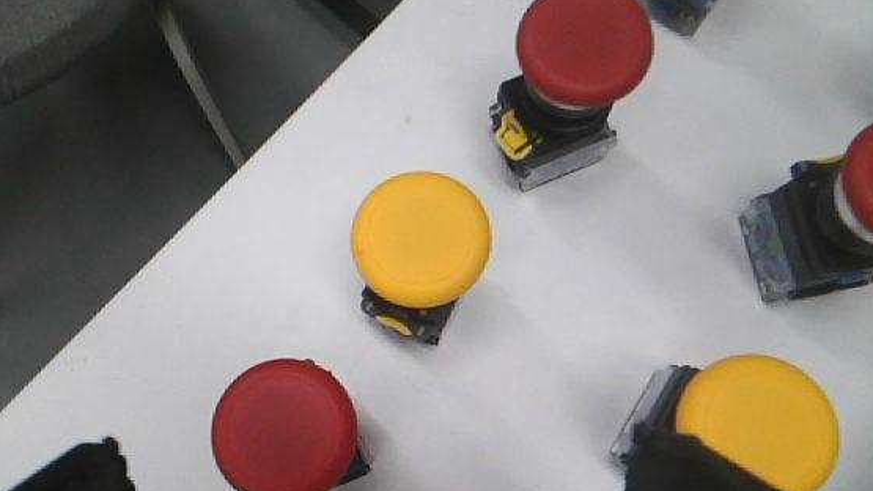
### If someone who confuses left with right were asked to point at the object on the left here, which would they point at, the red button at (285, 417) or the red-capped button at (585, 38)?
The red-capped button.

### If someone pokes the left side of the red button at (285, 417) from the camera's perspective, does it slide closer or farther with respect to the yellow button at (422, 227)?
Closer.

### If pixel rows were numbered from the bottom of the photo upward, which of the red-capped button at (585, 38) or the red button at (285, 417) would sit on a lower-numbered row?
The red button.

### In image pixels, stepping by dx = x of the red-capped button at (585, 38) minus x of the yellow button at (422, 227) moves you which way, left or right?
Right.

